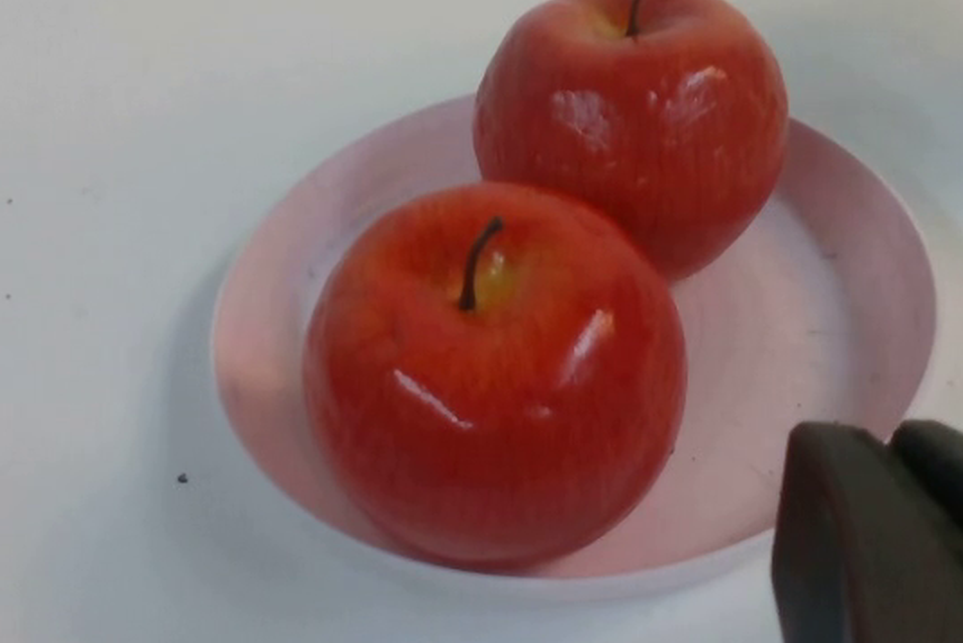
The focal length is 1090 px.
farther object (the pink plate at (809, 323) | the apple at (497, 362)): the pink plate
the apple at (497, 362) physical width: 8.1cm
the apple at (497, 362) / the pink plate at (809, 323) distance: 11.8cm
